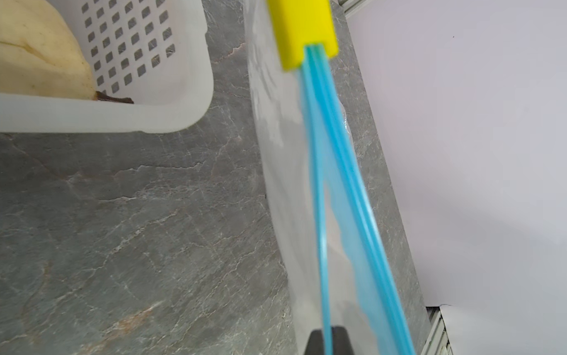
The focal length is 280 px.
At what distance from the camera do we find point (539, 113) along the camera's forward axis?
1.493ft

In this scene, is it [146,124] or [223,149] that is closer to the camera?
[146,124]

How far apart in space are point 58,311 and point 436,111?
63.5 centimetres

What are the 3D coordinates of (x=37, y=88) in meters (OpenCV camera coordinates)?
(-0.121, -0.041, 0.159)

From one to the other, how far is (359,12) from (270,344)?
0.67m

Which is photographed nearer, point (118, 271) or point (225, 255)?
point (118, 271)

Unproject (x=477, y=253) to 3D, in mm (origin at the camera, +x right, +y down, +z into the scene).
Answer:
(419, 152, 545)

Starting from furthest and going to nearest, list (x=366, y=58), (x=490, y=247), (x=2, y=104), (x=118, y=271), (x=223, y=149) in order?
(x=366, y=58)
(x=490, y=247)
(x=223, y=149)
(x=118, y=271)
(x=2, y=104)

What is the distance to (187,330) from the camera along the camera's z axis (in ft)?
0.78

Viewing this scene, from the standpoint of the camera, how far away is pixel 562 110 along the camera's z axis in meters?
0.43

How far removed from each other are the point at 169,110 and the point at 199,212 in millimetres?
129

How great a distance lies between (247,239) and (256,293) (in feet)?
0.17

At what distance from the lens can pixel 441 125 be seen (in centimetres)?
56.1

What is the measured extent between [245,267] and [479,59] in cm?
56.3

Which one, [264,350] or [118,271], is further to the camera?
[264,350]

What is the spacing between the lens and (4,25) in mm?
148

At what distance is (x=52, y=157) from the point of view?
0.692ft

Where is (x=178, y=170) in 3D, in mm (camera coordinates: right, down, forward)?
(-92, -5, 267)

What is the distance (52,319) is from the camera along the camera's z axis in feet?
0.62

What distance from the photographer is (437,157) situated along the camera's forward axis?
22.55 inches

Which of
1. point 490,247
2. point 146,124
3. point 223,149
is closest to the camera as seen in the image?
point 146,124

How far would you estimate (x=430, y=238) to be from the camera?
605mm

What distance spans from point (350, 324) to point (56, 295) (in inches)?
8.04
